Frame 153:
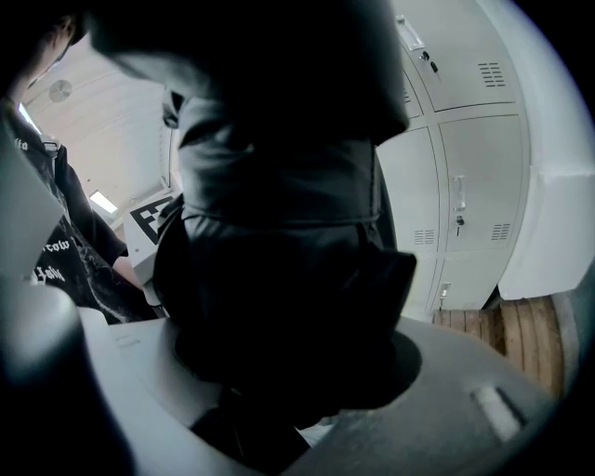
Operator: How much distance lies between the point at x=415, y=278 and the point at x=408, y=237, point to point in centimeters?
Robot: approximately 22.6 cm
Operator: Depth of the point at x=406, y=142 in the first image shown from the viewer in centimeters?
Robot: approximately 27.4 cm
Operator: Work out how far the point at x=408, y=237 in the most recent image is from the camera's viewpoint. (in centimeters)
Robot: approximately 42.5 cm
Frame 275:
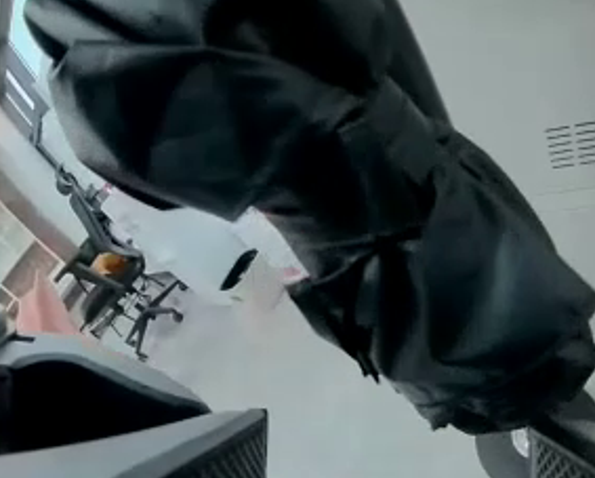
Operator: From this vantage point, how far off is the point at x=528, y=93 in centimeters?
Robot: approximately 27.1 cm
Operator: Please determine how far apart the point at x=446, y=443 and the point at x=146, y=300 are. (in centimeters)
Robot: approximately 182.3 cm
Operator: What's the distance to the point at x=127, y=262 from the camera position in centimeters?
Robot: approximately 191.5 cm
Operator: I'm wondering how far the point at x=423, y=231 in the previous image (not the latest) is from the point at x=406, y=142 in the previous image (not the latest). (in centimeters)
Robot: approximately 28.5 cm
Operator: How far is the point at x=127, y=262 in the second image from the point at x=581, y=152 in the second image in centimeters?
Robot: approximately 213.8 cm
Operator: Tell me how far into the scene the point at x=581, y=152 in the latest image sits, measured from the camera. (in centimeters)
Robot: approximately 27.2 cm
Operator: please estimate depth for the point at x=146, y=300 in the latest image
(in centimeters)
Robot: approximately 192.7 cm
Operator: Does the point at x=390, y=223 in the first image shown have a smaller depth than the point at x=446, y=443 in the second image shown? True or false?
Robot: true
